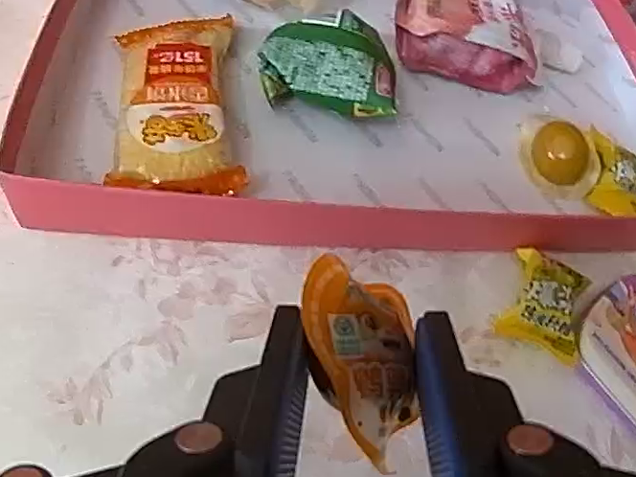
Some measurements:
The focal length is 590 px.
If this picture were projected onto a translucent screen, which side would the orange pack at (174,146) be on for someone watching from behind it: right or left?
right
Which side of the image has the pink box at (435,175) in it, left or right?
right
Suppose a robot must pull the pink box at (435,175), not push it, so it ends up further off-centre in the image. Which side of the pink box at (435,175) should the gripper hold, left or right?
right
Approaching the orange pack at (174,146) to sweep it apart from the green pack at (333,63): come at it from the left or right, in camera terms?
right
